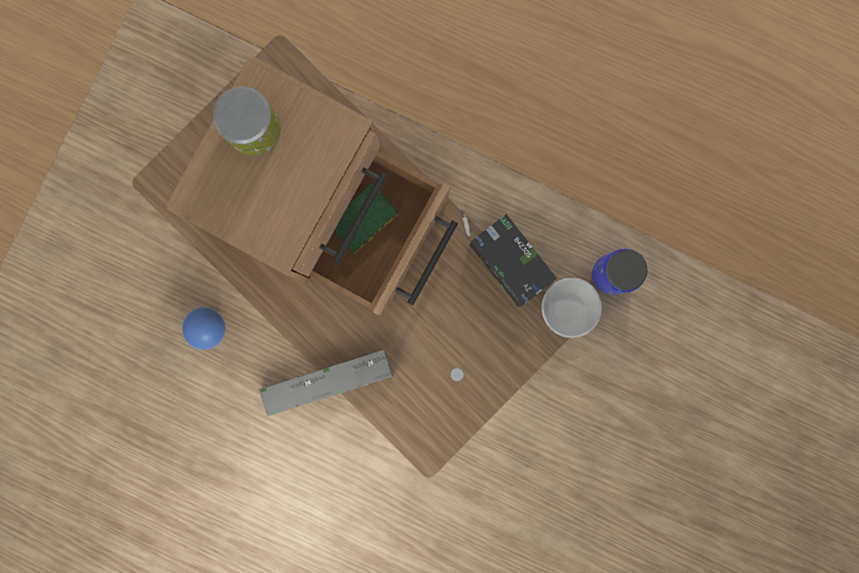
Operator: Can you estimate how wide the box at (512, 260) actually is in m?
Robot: About 0.07 meters
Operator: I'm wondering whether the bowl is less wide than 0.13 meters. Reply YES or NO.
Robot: YES
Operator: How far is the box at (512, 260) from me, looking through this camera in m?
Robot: About 1.77 meters
